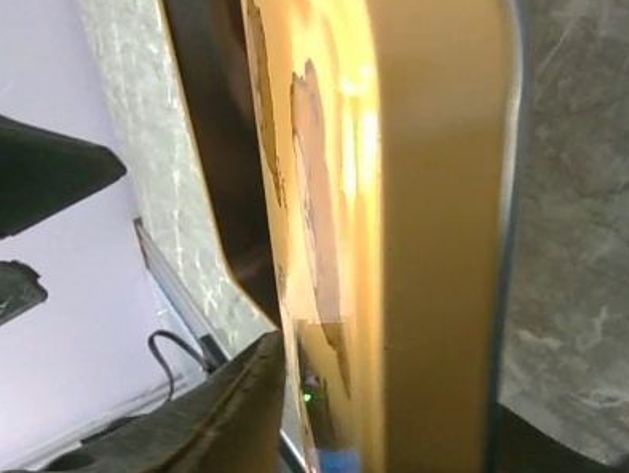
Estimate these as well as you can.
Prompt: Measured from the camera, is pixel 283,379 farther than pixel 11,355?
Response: No.

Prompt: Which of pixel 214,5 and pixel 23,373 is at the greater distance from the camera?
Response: Pixel 23,373.

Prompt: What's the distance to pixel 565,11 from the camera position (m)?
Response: 0.139 meters.

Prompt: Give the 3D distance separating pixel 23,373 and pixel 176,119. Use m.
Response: 0.495 meters.

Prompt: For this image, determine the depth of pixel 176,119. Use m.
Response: 0.451 meters.

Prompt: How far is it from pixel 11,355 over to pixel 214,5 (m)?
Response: 0.675 meters.

